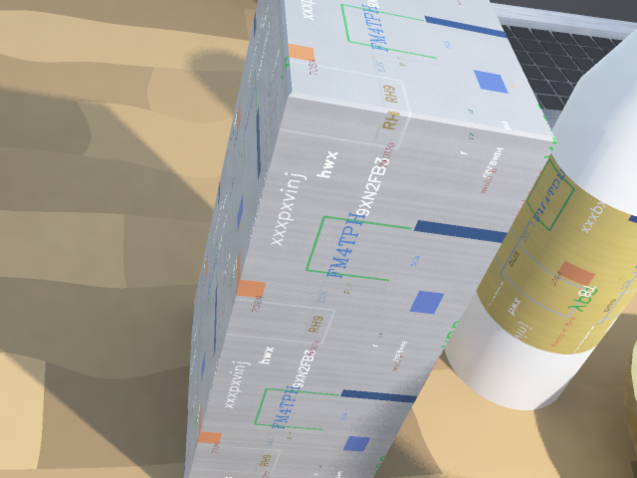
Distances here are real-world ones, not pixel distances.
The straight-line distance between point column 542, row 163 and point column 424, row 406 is 18 cm.
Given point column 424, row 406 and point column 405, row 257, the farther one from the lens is point column 424, row 406.
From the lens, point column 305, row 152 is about 18 cm away.
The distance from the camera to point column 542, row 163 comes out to 19 cm.
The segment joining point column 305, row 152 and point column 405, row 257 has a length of 4 cm.
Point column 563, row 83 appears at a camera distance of 57 cm.
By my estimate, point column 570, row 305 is 31 cm from the camera.
